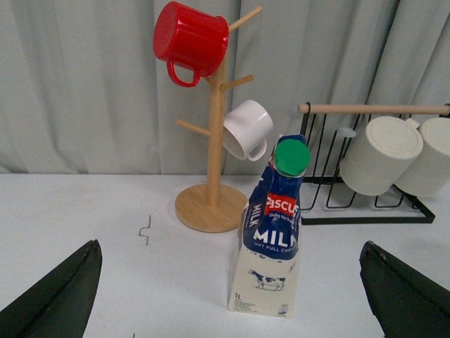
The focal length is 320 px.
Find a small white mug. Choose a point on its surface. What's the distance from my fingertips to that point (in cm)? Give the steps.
Where the fingertips would meet: pixel (224, 243), depth ≈ 10.2 cm
Small white mug: pixel (382, 152), depth ≈ 41.3 cm
Ahead = object depth - fingertip depth = 41.3 - 10.2 = 31.1 cm
Right of the fingertips ≈ 23.6 cm
Down from the fingertips ≈ -5.3 cm
Distance = √(ahead² + right² + down²) = √(31.1² + 23.6² + (-5.3)²) = 39.4 cm
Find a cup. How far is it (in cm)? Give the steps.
Location: (190, 39)
Edge pixels: (175, 83), (199, 11)
Size in pixels = √((199 - 175)² + (83 - 11)²) = 76 px
Actual size ≈ 8.4 cm
Distance from the camera = focal length × actual size / size in pixels = 320 × 8.4 / 76 = 35.4 cm
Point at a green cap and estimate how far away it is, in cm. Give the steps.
Location: (292, 155)
Edge pixels: (275, 153), (309, 161)
Size in pixels = √((309 - 275)² + (161 - 153)²) = 35 px
Actual size ≈ 2.9 cm
Distance from the camera = focal length × actual size / size in pixels = 320 × 2.9 / 35 = 26.5 cm
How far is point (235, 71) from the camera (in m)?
0.494
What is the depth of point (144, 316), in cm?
36.8
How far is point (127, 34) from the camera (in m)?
0.469
